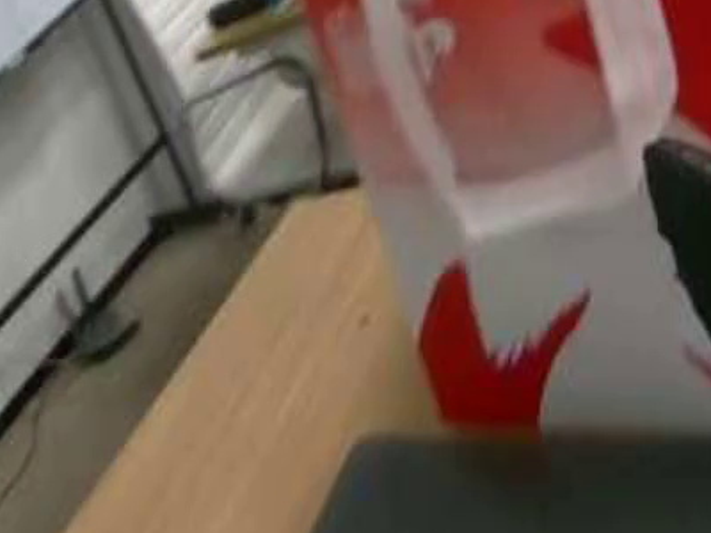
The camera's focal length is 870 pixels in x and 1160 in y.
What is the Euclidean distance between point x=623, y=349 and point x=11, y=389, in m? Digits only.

2.60

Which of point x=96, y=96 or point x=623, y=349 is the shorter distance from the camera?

point x=623, y=349

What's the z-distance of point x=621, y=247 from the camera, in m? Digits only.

0.44

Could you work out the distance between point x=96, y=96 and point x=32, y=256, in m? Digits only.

0.51

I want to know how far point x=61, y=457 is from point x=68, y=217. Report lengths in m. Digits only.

0.75

